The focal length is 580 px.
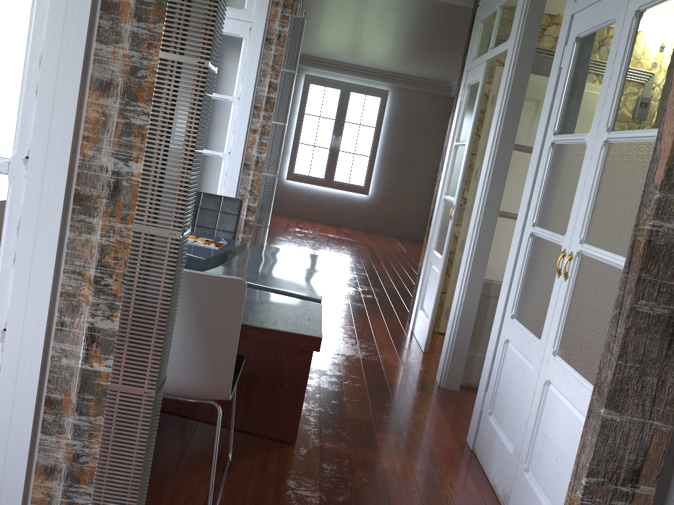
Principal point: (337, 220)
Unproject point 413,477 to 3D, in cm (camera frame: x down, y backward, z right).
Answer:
(115, -259, 34)

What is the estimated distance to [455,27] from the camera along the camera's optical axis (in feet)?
21.8

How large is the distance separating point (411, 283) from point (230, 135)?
3.35m

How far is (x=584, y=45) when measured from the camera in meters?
2.57

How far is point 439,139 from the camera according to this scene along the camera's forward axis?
11.0 meters

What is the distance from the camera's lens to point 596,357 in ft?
6.54

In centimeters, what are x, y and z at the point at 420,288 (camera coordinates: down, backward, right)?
(58, -485, 70)

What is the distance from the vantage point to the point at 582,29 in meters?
2.58

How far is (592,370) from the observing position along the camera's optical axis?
201cm

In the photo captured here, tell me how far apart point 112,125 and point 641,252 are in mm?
1257

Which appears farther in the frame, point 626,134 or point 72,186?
point 626,134

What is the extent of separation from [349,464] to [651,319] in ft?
5.43

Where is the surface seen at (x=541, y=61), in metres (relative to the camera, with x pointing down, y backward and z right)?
(-0.98, -3.61, 1.27)

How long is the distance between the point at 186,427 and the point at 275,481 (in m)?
0.54

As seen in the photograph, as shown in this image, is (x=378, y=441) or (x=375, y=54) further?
(x=375, y=54)

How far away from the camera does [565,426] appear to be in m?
2.11

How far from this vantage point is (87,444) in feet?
4.73

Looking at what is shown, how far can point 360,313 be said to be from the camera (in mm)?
5164

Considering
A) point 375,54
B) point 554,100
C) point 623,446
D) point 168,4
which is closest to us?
point 168,4

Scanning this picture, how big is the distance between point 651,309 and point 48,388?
1.45 metres

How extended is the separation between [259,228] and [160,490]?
252 cm

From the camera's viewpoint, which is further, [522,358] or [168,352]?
[522,358]

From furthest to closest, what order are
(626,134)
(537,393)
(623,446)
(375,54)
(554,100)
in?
1. (375,54)
2. (554,100)
3. (537,393)
4. (626,134)
5. (623,446)
